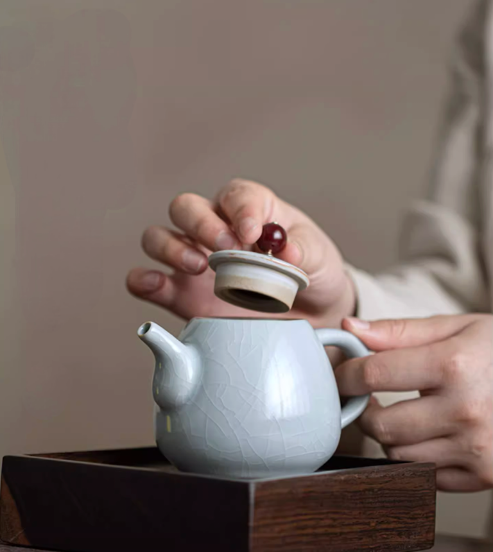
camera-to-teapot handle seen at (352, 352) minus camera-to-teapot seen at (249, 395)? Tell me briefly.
It's 100mm deeper.
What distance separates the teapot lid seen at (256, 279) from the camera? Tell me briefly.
Maybe 604mm.
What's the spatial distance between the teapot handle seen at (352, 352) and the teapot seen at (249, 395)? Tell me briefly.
That's roughly 120mm.
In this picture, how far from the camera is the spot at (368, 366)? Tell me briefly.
That's 660mm.
